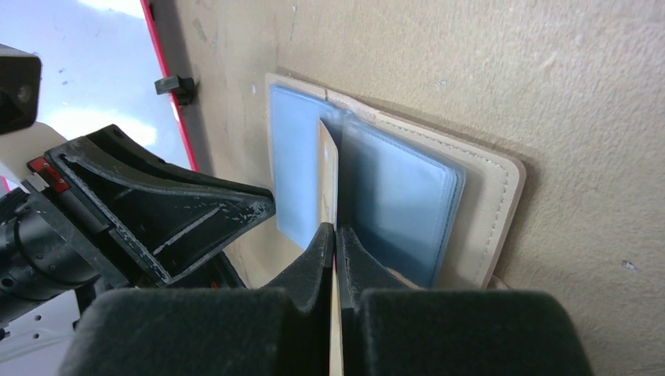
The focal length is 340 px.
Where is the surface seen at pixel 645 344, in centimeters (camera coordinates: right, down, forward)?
(7.3, 3.6, 8.1)

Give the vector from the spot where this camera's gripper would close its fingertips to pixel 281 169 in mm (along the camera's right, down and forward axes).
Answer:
(-34, -30, 62)

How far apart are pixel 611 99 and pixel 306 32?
13.5cm

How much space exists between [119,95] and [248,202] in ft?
0.876

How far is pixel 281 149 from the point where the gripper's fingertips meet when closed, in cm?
7.7

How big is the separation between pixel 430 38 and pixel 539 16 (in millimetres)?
35

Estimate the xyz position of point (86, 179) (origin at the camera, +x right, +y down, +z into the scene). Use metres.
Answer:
(-0.140, -0.008, 0.187)

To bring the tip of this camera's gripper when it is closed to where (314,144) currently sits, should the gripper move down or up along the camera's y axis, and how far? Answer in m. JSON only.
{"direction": "up", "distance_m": 0.040}

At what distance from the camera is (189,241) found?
0.220 meters

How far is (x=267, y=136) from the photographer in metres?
0.237

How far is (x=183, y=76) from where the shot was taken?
15.57 inches

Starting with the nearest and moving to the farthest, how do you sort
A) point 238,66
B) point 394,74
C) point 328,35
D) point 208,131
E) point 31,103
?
point 394,74
point 328,35
point 31,103
point 238,66
point 208,131

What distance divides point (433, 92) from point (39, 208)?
20.3cm

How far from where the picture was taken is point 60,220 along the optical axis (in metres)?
0.181

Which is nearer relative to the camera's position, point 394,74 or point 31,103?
point 394,74

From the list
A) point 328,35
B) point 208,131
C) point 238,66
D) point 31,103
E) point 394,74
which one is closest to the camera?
point 394,74

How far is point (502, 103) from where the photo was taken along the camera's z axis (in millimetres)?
96

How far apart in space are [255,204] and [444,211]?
0.144 m

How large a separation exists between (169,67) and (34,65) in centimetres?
25.5

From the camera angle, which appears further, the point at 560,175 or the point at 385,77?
the point at 385,77

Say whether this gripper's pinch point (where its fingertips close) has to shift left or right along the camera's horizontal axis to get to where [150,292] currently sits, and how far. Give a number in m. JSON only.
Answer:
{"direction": "left", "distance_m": 0.017}

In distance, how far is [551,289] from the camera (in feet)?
0.316

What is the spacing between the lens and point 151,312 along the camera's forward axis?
3.3 centimetres

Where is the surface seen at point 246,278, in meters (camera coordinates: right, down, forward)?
(-0.101, 0.092, 0.371)

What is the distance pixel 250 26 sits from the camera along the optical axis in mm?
220

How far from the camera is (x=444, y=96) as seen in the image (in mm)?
112
